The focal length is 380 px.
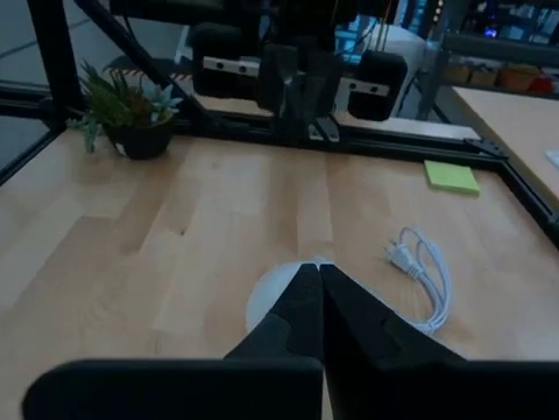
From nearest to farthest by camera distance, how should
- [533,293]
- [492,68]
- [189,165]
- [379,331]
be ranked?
1. [379,331]
2. [533,293]
3. [189,165]
4. [492,68]

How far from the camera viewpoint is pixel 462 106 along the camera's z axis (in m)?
0.96

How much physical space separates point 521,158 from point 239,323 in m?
0.65

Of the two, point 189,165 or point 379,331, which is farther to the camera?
point 189,165

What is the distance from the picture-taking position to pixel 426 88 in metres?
2.40

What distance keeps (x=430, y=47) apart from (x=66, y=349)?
263.5 cm

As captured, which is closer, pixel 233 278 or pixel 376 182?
pixel 233 278

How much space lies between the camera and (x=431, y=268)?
44.0 centimetres

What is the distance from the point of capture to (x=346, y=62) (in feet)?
1.13

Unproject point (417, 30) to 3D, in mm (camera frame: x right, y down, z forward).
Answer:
(1033, -1339, 2819)

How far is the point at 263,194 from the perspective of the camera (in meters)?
0.53

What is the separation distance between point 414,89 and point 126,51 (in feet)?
7.88

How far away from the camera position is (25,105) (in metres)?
0.64

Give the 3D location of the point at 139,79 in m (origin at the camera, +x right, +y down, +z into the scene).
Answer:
(-0.194, -0.179, 0.522)

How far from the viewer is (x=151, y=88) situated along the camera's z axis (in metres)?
0.54

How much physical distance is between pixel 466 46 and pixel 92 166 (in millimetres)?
2368

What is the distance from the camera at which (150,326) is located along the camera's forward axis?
341 mm
